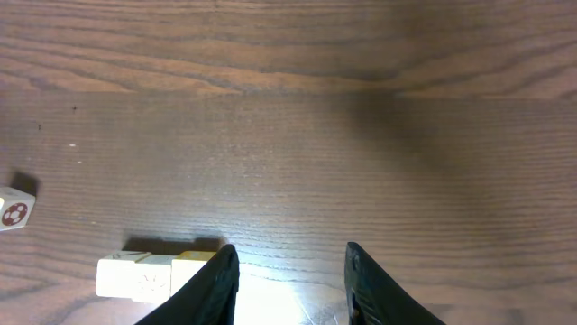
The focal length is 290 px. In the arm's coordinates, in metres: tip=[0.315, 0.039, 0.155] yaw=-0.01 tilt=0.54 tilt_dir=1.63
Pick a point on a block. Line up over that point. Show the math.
Block: pixel (16, 201)
Going straight down, the gripper lands at: (294, 220)
Offset right in the image ≈ -0.243 m
Offset up in the image ≈ 0.015 m
Image right, in the arm's axes = (cos(yaw), sin(yaw)) = (cos(-0.01), sin(-0.01)) = (1.000, -0.010)
Image up, in the arm's axes = (-sin(yaw), cos(yaw)) = (0.010, 1.000)
Move = offset right × image right + offset up × image up = -0.243 × (1.000, -0.010) + 0.015 × (0.010, 1.000) = (-0.243, 0.017) m
New position = tip + move = (0.315, 0.039) + (-0.243, 0.017) = (0.072, 0.056) m
Distance to move = √((-0.243)² + 0.017²) = 0.244 m
Already lined up (within 0.02 m)? 0.244 ≥ 0.02, so no
